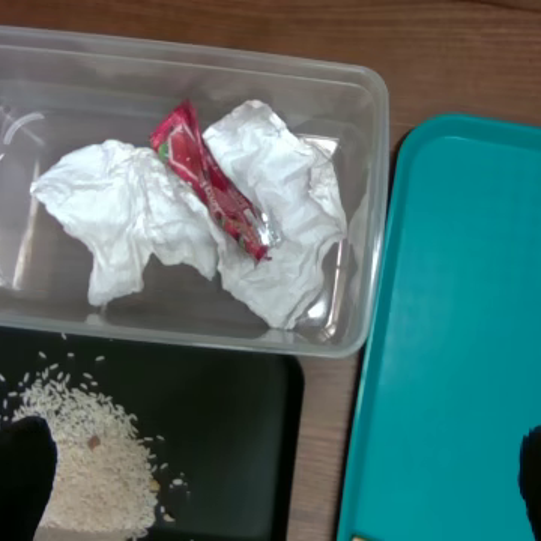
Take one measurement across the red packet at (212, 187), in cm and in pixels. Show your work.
Physical size ≈ 12.7 cm
Opposite edges: (167, 118), (260, 260)
Size in the image = √((260 − 167)² + (260 − 118)²) = 170 px
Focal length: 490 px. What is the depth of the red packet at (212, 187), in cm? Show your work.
Depth = focal length × physical size ÷ size in the image = 490 × 12.7 ÷ 170 = 36.6 cm
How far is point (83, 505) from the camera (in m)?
0.379
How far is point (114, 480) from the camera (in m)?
0.383
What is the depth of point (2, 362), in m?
0.390
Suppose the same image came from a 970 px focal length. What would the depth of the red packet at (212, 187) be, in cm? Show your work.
Depth = focal length × physical size ÷ size in the image = 970 × 12.7 ÷ 170 = 72.5 cm
